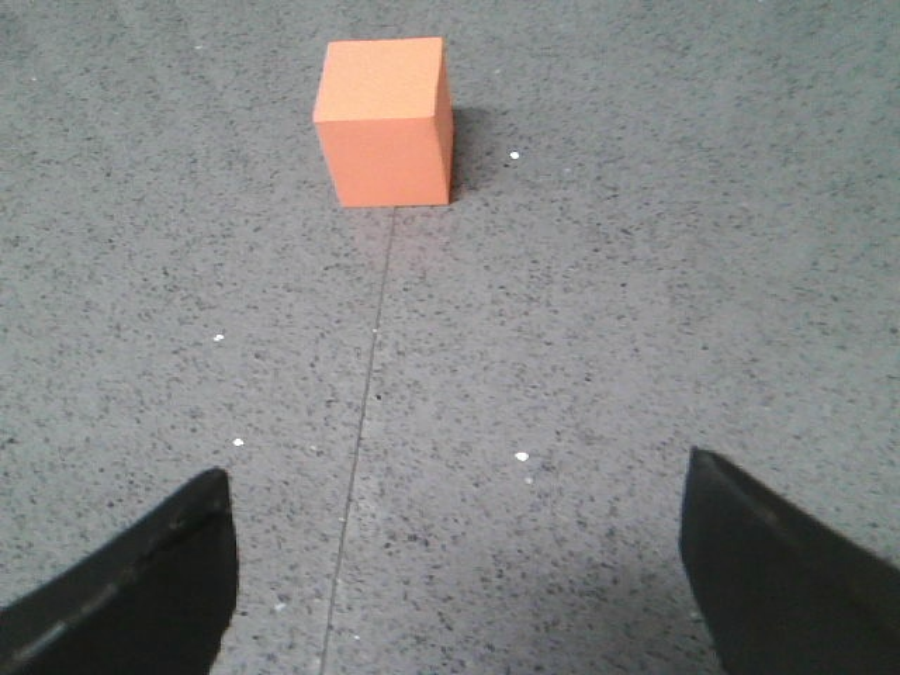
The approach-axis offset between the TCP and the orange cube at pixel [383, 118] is 24.5 cm.
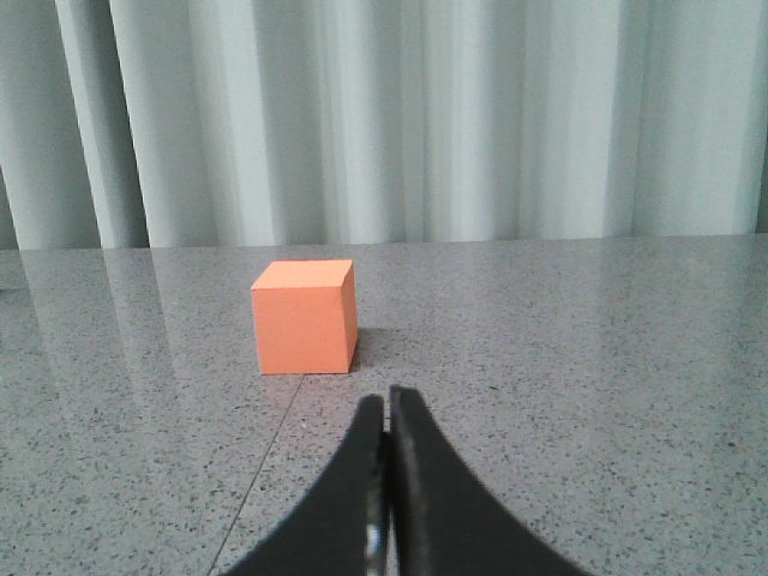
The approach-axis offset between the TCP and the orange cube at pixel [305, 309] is 25.3 cm.
